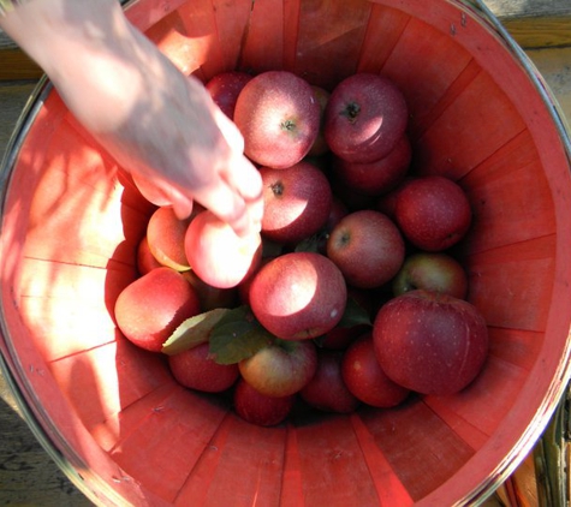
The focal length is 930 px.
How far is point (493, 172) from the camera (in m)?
0.720
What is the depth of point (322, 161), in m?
0.791
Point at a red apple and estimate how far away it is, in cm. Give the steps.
Pixel: (430, 341)
Opposite edges: (374, 324), (485, 358)
Apparent size = √((485 - 374)² + (358 - 324)²) = 116 px
Actual size ≈ 8.4 cm
Distance from the camera = focal length × actual size / apparent size = 930 × 8.4 / 116 = 67.3 cm
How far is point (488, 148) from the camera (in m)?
0.720
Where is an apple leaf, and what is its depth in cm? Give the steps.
Pixel: (194, 332)
Opposite edges: (164, 352), (227, 309)
Apparent size = √((227 - 164)² + (352 - 309)²) = 76 px
Actual size ≈ 5.9 cm
Distance from the camera = focal length × actual size / apparent size = 930 × 5.9 / 76 = 72.2 cm
